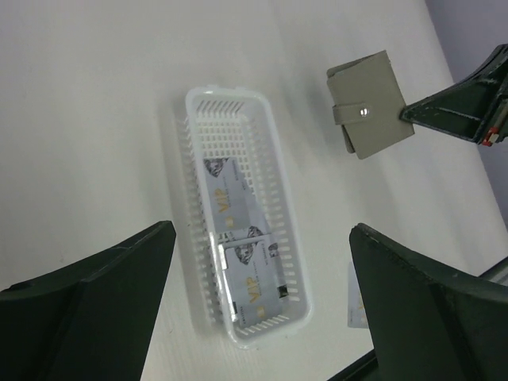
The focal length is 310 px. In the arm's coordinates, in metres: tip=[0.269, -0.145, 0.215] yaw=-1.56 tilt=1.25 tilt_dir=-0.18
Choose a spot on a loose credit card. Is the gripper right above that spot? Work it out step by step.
Loose credit card: pixel (355, 300)
Going straight down, the gripper lands at: (167, 264)
Gap right in the picture ≈ 0.257 m
Gap up in the picture ≈ -0.037 m
Picture right, in the arm's axes = (cos(yaw), sin(yaw)) = (cos(-1.56), sin(-1.56)) = (0.011, -1.000)
Picture up, in the arm's axes = (-sin(yaw), cos(yaw)) = (1.000, 0.011)
Move = gap right × picture right + gap up × picture up = 0.257 × (0.011, -1.000) + (-0.037) × (1.000, 0.011) = (-0.034, -0.257) m
New position = tip + move = (0.269, -0.145) + (-0.034, -0.257) = (0.235, -0.402) m
Distance to move = √((-0.034)² + (-0.257)²) = 0.259 m
Lined up (within 0.02 m)? 0.259 ≥ 0.02, so no
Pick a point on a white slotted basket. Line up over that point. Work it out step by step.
White slotted basket: pixel (188, 199)
Going straight down, the gripper lands at: (167, 264)
Gap right in the picture ≈ 0.016 m
Gap up in the picture ≈ 0.070 m
Picture right, in the arm's axes = (cos(yaw), sin(yaw)) = (cos(-1.56), sin(-1.56)) = (0.011, -1.000)
Picture up, in the arm's axes = (-sin(yaw), cos(yaw)) = (1.000, 0.011)
Move = gap right × picture right + gap up × picture up = 0.016 × (0.011, -1.000) + 0.070 × (1.000, 0.011) = (0.070, -0.015) m
New position = tip + move = (0.269, -0.145) + (0.070, -0.015) = (0.339, -0.160) m
Distance to move = √(0.070² + (-0.015)²) = 0.072 m
Lined up already (within 0.02 m)? 0.072 ≥ 0.02, so no
